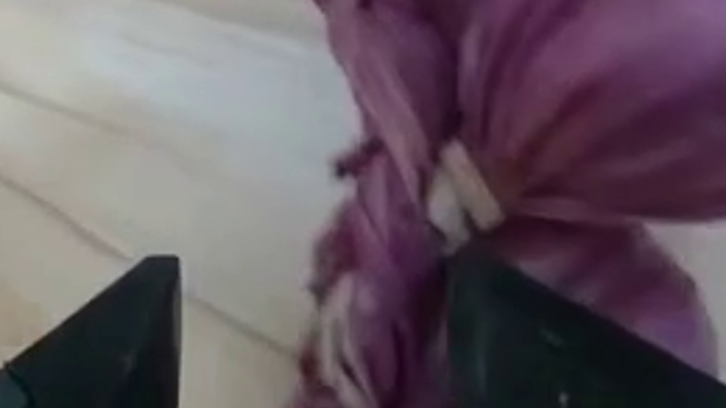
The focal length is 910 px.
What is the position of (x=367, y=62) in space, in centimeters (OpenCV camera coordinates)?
(0.0, -2.0, 12.7)

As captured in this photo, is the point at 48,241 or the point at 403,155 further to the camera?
the point at 48,241

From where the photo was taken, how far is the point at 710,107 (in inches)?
4.81

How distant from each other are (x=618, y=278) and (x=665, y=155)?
0.071 feet

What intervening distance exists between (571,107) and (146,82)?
92 millimetres

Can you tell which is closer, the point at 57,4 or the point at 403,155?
the point at 403,155

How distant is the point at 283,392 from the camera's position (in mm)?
178

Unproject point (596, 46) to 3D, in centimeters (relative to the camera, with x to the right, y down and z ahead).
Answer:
(3.0, -2.1, 12.2)

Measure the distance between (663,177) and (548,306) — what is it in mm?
44

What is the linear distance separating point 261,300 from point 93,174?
43 millimetres

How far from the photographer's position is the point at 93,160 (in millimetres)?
182

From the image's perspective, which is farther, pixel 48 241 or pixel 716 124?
pixel 48 241

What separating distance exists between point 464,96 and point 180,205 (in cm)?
7.3

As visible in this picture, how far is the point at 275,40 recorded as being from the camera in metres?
0.18

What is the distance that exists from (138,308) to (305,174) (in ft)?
0.31

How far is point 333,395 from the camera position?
0.12m

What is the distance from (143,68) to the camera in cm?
18.1

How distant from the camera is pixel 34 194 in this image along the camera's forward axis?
0.18 m

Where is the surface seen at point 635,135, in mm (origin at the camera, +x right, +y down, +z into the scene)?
(35, -9, 125)

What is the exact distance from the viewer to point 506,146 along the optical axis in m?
0.13

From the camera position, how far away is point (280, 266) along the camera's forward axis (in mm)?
178
